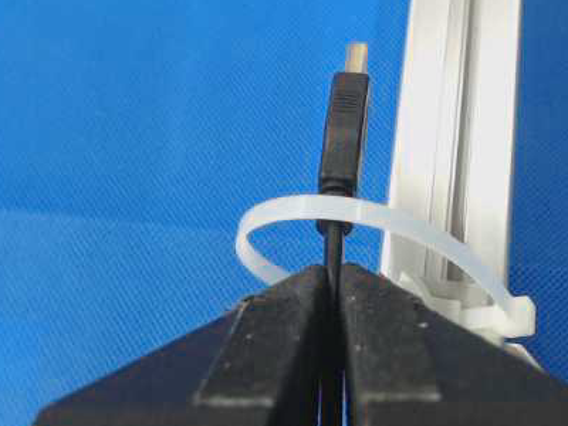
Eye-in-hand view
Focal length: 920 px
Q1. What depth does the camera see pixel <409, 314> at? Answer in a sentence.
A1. Pixel <409, 314> lies at roughly 0.117 m from the camera.

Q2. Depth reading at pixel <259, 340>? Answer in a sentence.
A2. The camera sees pixel <259, 340> at a depth of 0.106 m.

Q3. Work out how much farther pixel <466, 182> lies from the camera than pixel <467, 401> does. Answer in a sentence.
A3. Relative to the camera, pixel <466, 182> is deeper than pixel <467, 401> by 0.140 m.

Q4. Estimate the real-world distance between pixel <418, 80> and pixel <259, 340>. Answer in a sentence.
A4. Between pixel <418, 80> and pixel <259, 340>, the distance is 0.143 m.

